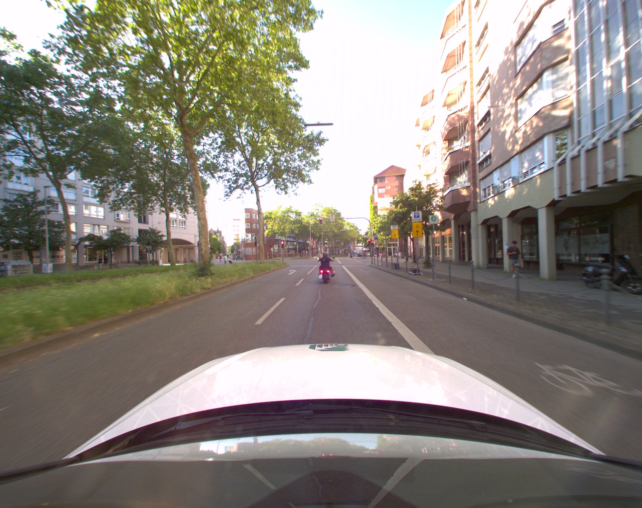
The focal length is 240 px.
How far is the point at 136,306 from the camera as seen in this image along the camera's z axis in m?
6.25

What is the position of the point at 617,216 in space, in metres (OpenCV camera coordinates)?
(11.87, -1.46, 9.78)

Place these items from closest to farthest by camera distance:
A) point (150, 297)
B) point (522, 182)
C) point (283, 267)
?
point (150, 297), point (522, 182), point (283, 267)

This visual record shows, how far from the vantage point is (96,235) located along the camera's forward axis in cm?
3563

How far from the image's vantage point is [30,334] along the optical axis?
160 inches

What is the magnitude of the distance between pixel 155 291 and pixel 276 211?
66178mm

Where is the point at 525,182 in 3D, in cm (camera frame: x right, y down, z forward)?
(971, -335, 1164)

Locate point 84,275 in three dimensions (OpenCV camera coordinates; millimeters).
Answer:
(-15621, 1489, 15592)

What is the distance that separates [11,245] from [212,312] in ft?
135

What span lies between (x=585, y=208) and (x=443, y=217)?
1457 cm

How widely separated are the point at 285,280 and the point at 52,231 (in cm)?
3021

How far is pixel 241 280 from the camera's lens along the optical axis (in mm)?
12682

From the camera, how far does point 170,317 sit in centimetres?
600

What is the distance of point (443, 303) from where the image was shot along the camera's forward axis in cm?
697

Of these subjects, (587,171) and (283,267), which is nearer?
(587,171)

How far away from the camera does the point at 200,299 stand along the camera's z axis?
8.35m

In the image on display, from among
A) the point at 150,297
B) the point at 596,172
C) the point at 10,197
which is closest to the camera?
the point at 150,297

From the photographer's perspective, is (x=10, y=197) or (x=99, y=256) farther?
(x=99, y=256)

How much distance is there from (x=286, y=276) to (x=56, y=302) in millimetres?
10972

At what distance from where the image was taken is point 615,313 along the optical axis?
504 centimetres

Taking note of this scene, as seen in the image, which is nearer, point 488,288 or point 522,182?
point 488,288

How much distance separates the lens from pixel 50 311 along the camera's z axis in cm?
472

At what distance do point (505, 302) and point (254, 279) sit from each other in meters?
12.1
